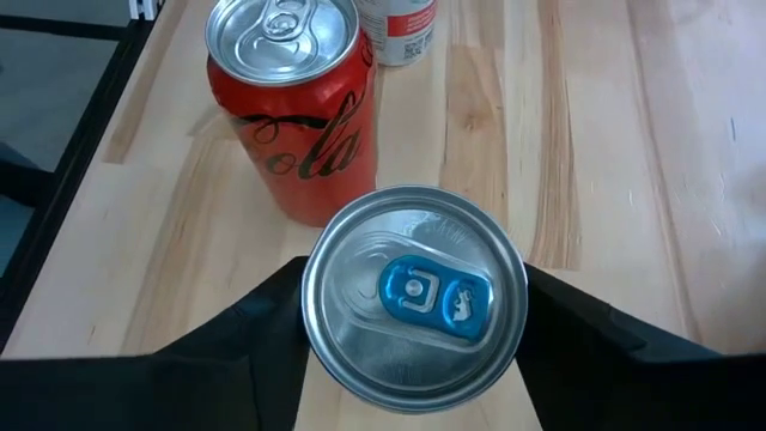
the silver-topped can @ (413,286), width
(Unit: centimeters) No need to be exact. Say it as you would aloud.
Five centimetres
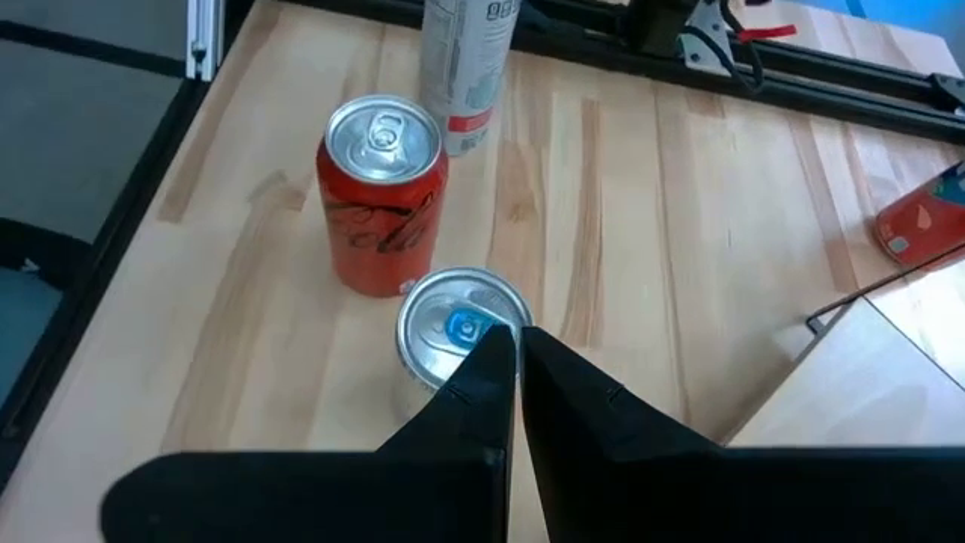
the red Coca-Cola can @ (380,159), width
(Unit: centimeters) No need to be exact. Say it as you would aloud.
Six centimetres
